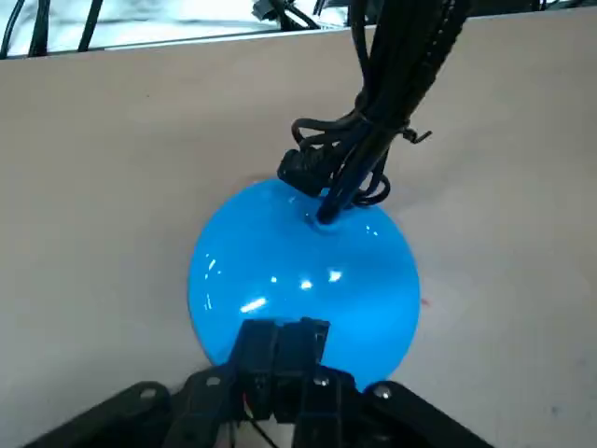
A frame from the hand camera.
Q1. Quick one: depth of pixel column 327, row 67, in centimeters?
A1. Estimated at 29.0cm.

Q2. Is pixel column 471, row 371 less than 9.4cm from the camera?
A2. No

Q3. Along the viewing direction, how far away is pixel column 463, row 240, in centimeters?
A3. Depth: 25.5cm.

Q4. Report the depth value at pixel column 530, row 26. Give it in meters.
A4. Its depth is about 0.364m.

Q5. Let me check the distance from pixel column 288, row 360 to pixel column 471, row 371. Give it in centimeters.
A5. Approximately 15.8cm.

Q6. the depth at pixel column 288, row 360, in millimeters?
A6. Looks like 117mm.

